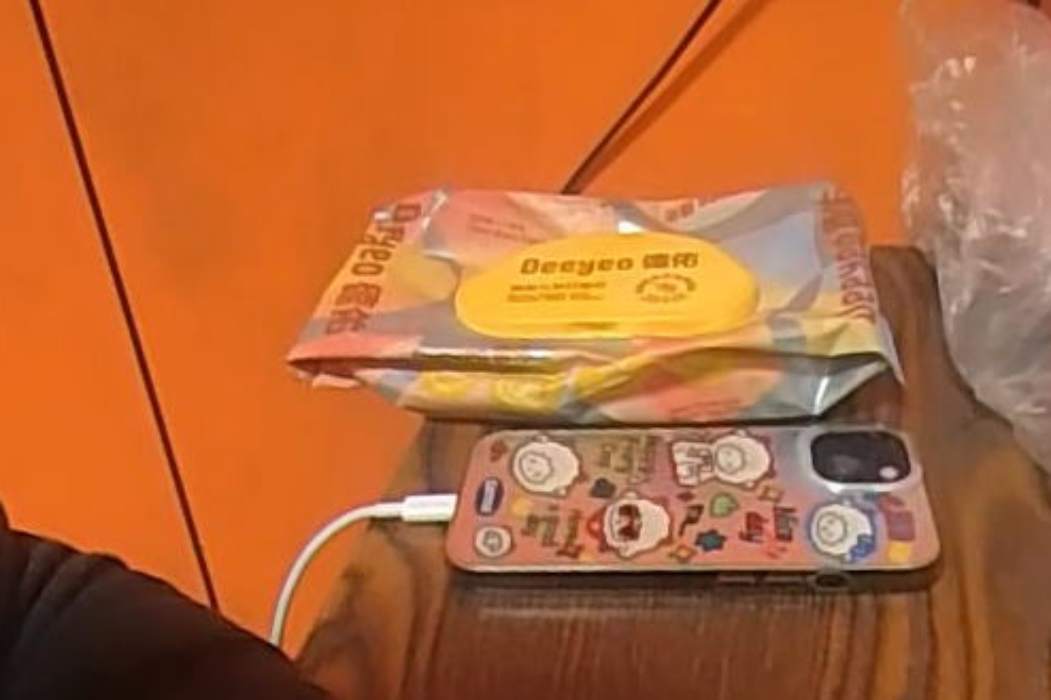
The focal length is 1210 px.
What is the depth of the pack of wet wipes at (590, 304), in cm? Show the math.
Edges: (286, 354), (895, 343)
True size across the view ≈ 23.6 cm
Size in the image = √((895 - 286)² + (354 - 343)²) = 609 px
Depth = focal length × true size / size in the image = 1210 × 23.6 / 609 = 46.9 cm
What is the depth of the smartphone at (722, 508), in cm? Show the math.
Edges: (456, 498), (929, 498)
True size across the view ≈ 15.2 cm
Size in the image = 929 - 456 = 473 px
Depth = focal length × true size / size in the image = 1210 × 15.2 / 473 = 38.9 cm
